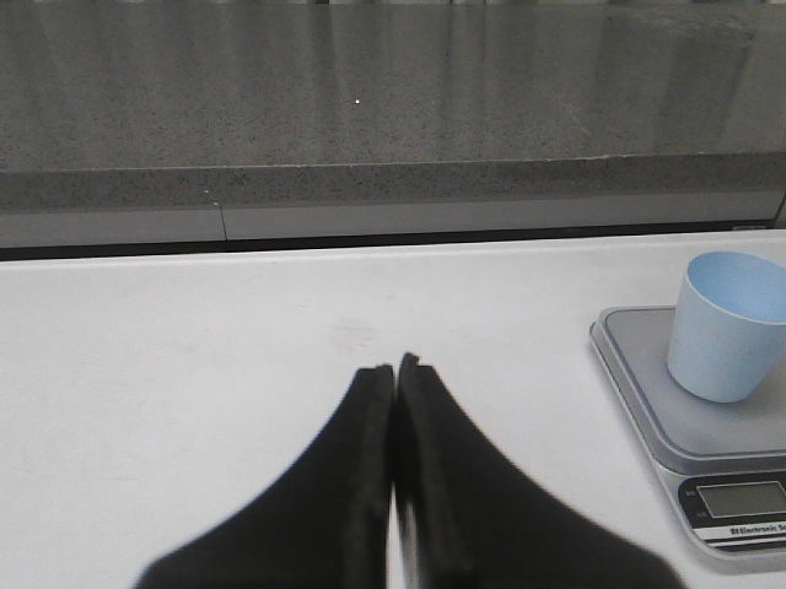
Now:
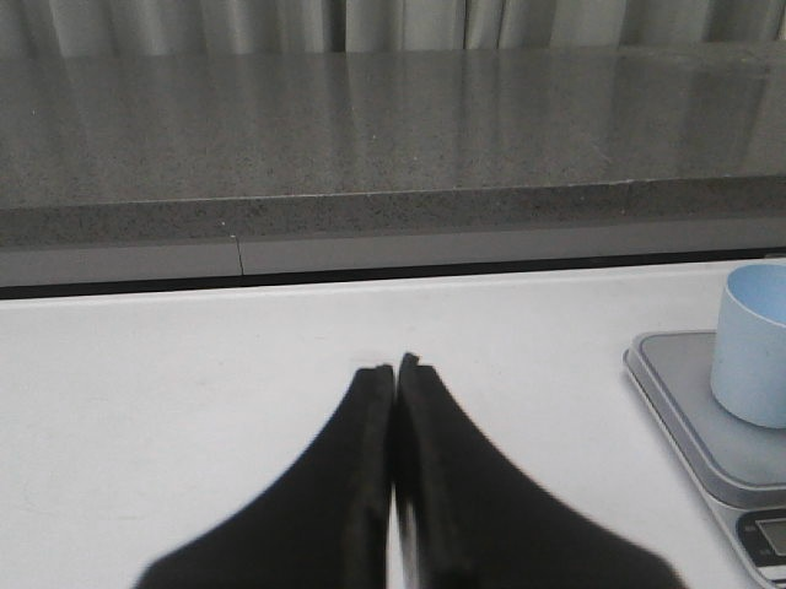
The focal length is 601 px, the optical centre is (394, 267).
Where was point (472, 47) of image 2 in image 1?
[459, 2]
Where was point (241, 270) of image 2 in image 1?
[223, 236]
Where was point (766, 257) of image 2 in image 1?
[733, 229]
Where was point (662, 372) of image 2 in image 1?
[624, 346]
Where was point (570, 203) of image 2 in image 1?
[547, 177]
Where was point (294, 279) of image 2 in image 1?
[276, 245]
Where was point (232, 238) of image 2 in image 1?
[215, 205]
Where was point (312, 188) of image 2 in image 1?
[294, 157]
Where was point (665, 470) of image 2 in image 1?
[620, 438]
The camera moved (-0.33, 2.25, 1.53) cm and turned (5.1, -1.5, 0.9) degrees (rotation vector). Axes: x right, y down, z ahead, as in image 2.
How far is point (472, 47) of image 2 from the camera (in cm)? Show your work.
Same point in image 1: (459, 2)
Lens distortion: small
Without the rotation = (459, 2) rotated by (-5.1, 1.5, -0.9) degrees = (469, 62)
Parallax in y = 62 - 47 = 15 px
Pixels from centre = 62 - 267 = -205 px
Depth = (focal length × move down - pixels from centre × move ahead) / parallax = (601 × 2.25 - (-205) × 1.53) / 15 = (1352.25 - (-313.65)) / 15 = 1665.9 / 15 = 111.1 cm
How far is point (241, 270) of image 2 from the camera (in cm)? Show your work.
Same point in image 1: (223, 236)
Lens distortion: small
Without the rotation = (223, 236) rotated by (-5.1, 1.5, -0.9) degrees = (240, 292)
Parallax in y = 292 - 270 = 22 px
Pixels from centre = 292 - 267 = 25 px
Depth = (focal length × move down - pixels from centre × move ahead) / parallax = (601 × 2.25 - 25 × 1.53) / 22 = (1352.25 - 38.25) / 22 = 1314 / 22 = 59.7 cm
